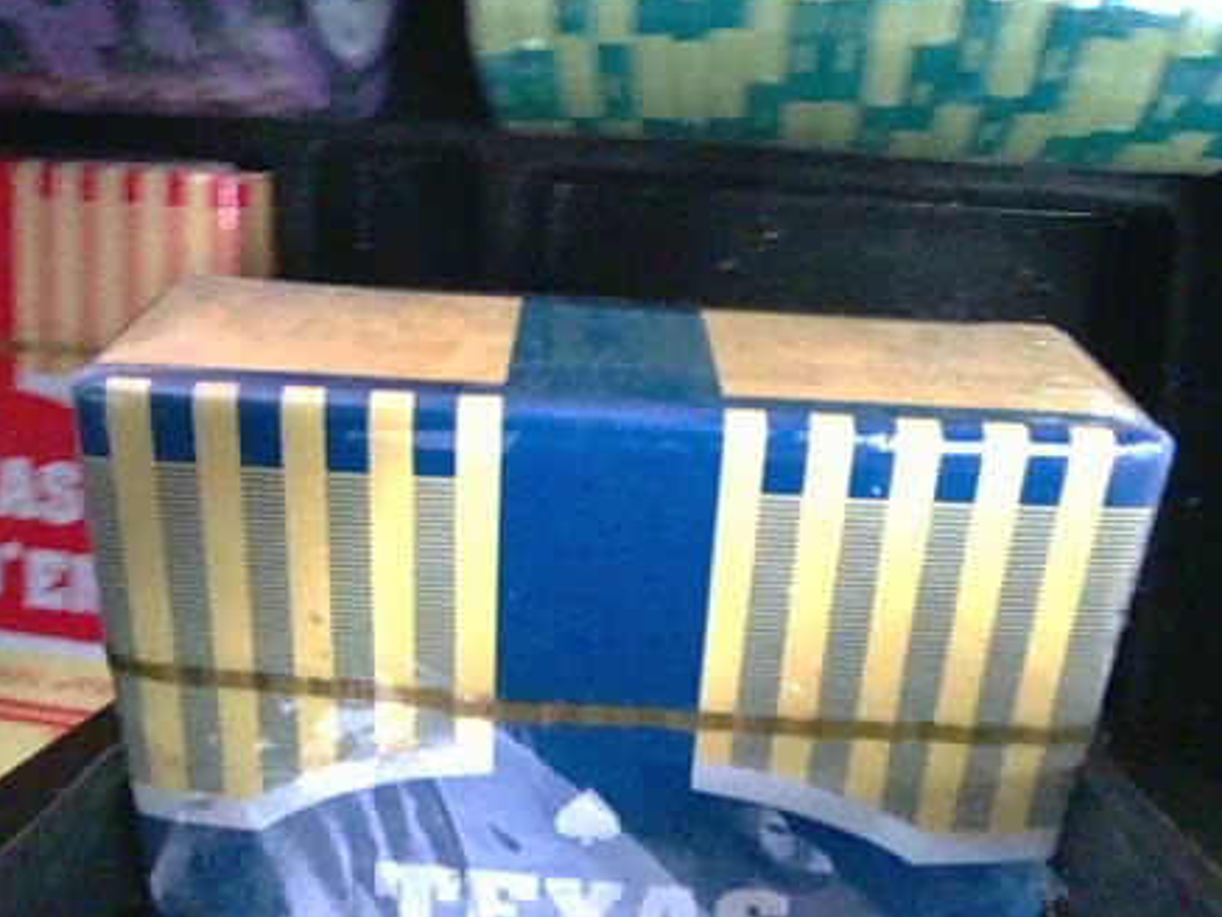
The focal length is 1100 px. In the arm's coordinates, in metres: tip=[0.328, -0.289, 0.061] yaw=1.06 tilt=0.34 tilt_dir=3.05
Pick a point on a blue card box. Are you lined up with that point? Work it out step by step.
Blue card box: pixel (627, 566)
Where the gripper would land: (596, 740)
Offset right in the picture ≈ 0.005 m
Offset up in the picture ≈ 0.024 m
Picture right, in the arm's axes = (cos(yaw), sin(yaw)) = (cos(1.06), sin(1.06)) = (0.489, 0.872)
Picture up, in the arm's axes = (-sin(yaw), cos(yaw)) = (-0.872, 0.489)
Move = offset right × picture right + offset up × picture up = 0.005 × (0.489, 0.872) + 0.024 × (-0.872, 0.489) = (-0.018, 0.016) m
New position = tip + move = (0.328, -0.289) + (-0.018, 0.016) = (0.310, -0.273) m
Length of the move = √((-0.018)² + 0.016²) = 0.024 m
Lined up (within 0.02 m)? 0.024 ≥ 0.02, so no
